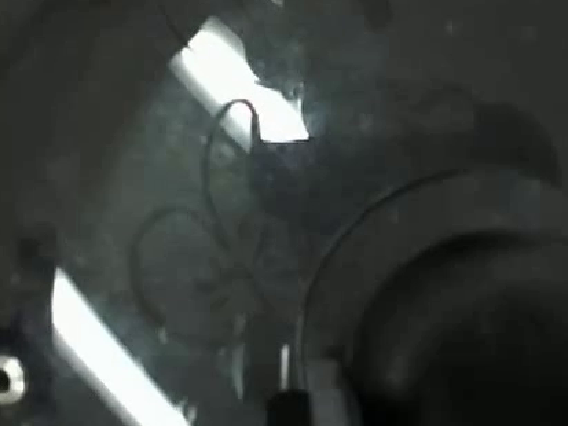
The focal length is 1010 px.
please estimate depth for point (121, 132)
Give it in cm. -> about 23 cm
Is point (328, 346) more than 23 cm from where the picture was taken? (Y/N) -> N
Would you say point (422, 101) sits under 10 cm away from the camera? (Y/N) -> N
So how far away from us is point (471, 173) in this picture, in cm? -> about 18 cm
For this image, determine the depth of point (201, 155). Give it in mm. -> about 228 mm
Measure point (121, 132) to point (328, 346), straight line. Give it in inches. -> about 3 in
